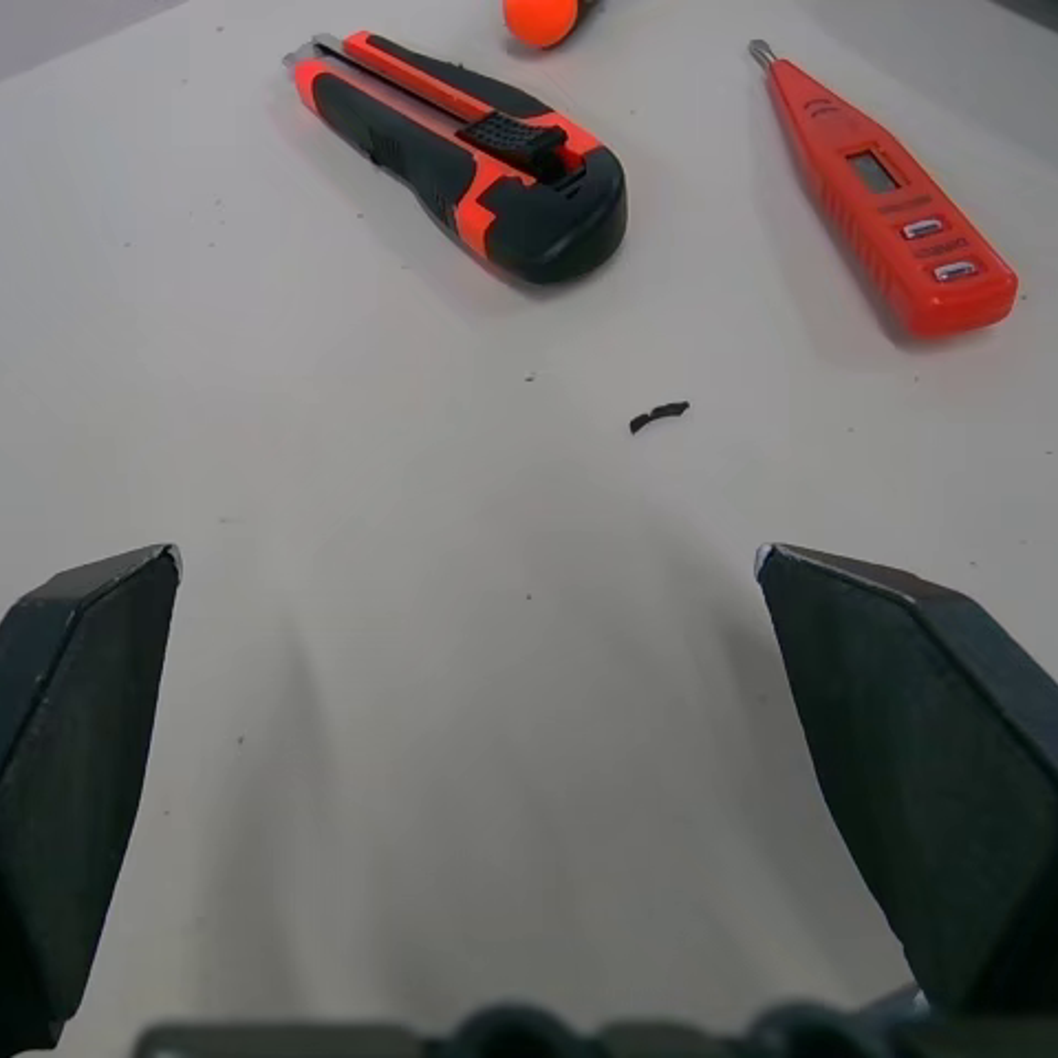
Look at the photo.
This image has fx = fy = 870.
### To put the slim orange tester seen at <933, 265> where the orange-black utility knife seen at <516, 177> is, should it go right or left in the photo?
left

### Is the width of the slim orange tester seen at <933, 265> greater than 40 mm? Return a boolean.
false

